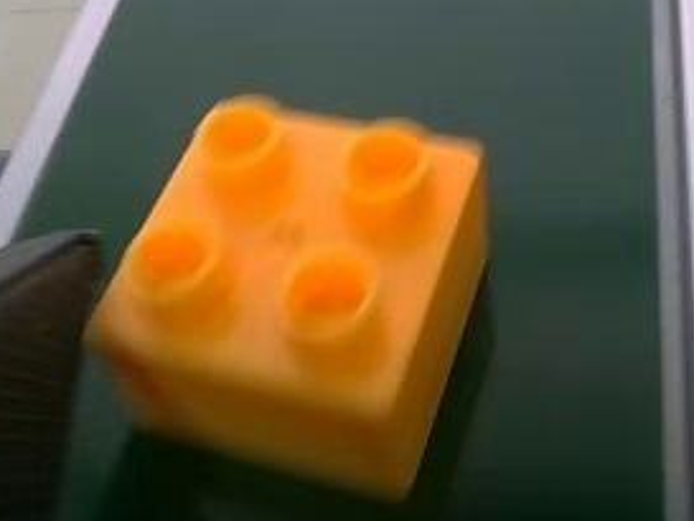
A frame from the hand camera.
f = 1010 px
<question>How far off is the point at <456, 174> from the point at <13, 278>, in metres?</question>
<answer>0.042 m</answer>
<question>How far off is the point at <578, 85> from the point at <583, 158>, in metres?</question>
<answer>0.012 m</answer>
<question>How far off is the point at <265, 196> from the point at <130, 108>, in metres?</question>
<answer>0.044 m</answer>
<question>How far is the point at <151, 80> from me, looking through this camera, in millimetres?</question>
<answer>138 mm</answer>
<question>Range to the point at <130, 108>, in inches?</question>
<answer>5.3 in</answer>
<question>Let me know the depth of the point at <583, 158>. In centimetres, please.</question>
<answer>11.8 cm</answer>
